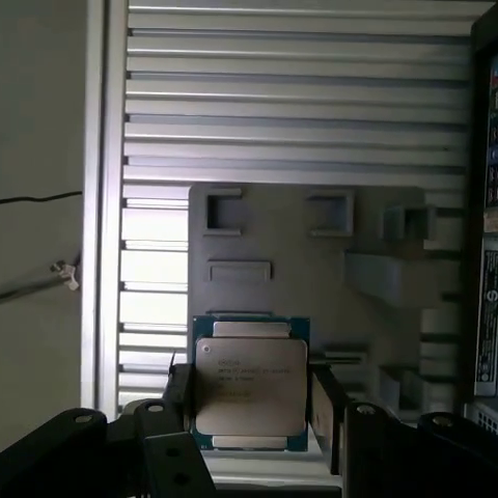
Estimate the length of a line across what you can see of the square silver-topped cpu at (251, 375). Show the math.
Actual size ≈ 3.8 cm
Endpoints: (251, 338), (251, 436)
Size in the image = 436 − 338 = 98 px
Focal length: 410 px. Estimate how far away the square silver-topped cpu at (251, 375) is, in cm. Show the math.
Distance = focal length × actual size ÷ size in the image = 410 × 3.8 ÷ 98 = 15.9 cm
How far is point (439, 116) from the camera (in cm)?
37.6
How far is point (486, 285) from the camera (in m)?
0.362
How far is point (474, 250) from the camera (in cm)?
36.6
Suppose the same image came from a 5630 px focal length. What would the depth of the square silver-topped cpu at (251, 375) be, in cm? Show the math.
Distance = focal length × actual size ÷ size in the image = 5630 × 3.8 ÷ 98 = 218.3 cm
